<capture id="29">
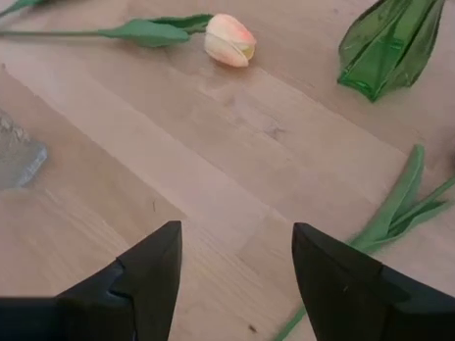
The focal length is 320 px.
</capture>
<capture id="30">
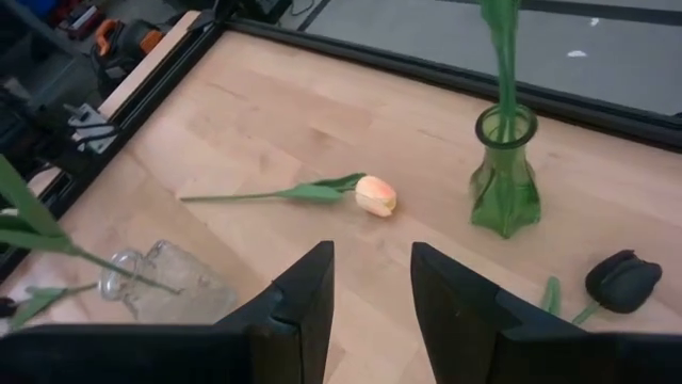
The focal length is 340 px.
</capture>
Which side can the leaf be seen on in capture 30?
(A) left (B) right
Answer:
B
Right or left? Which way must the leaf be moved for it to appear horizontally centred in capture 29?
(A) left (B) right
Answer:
B
